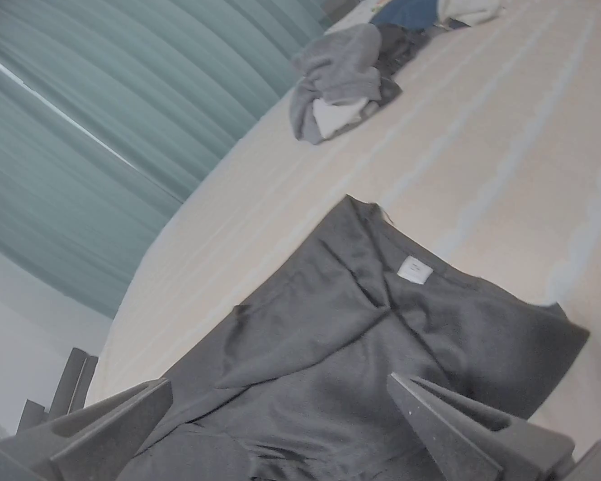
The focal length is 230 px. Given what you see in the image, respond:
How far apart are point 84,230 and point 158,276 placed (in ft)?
4.923

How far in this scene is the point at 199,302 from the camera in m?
0.351

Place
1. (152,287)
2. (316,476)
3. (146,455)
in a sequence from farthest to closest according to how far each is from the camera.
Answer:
(152,287)
(146,455)
(316,476)

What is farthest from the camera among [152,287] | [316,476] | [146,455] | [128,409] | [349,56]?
[152,287]

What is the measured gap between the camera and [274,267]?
10.63 inches

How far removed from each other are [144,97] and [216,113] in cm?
47.5

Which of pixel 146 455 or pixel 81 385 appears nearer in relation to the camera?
pixel 146 455

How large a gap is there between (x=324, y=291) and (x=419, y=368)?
8.9 centimetres

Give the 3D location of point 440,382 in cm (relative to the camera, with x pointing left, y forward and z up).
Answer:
(-7.4, 9.8, -6.9)

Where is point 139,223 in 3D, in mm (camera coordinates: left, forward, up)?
(1235, 1564, 153)

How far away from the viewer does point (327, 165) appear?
13.10 inches

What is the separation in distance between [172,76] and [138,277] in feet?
3.967

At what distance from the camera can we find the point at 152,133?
4.218ft

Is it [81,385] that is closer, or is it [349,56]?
[349,56]

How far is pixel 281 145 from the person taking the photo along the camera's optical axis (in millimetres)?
546

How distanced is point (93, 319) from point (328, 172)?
8.855 feet

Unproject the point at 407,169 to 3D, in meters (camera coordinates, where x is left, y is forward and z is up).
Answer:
(-0.106, 0.223, 0.071)

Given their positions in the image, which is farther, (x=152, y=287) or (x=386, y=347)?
(x=152, y=287)

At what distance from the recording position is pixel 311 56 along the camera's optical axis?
0.363 meters

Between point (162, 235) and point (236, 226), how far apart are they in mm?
1035

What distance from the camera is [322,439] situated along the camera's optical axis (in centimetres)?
11.0

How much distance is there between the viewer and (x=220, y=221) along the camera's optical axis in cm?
52.2

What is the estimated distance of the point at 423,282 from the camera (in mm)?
146
